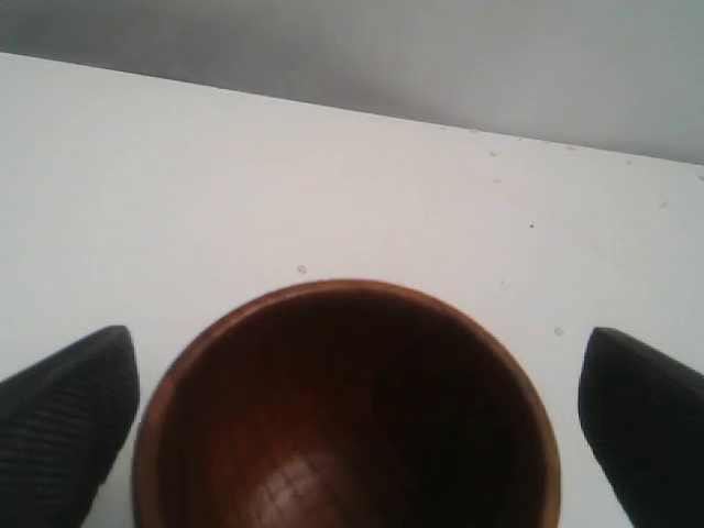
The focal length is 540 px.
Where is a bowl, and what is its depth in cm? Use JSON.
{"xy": [341, 404], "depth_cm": 12.9}
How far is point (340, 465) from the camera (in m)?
0.13
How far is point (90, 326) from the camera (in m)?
0.20
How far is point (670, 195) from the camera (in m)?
0.29
